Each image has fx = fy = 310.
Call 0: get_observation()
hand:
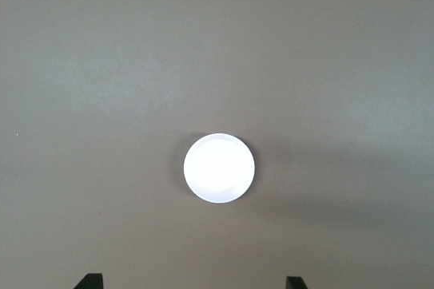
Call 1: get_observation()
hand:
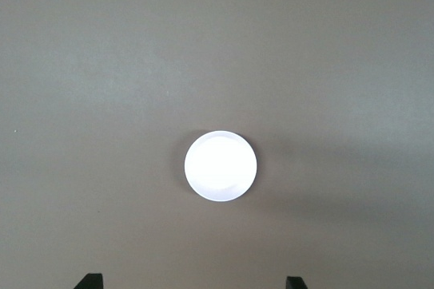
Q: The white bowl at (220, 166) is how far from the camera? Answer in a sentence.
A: The white bowl at (220, 166) sits about 553 millimetres away.
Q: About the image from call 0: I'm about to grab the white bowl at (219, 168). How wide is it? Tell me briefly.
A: Approximately 126 millimetres.
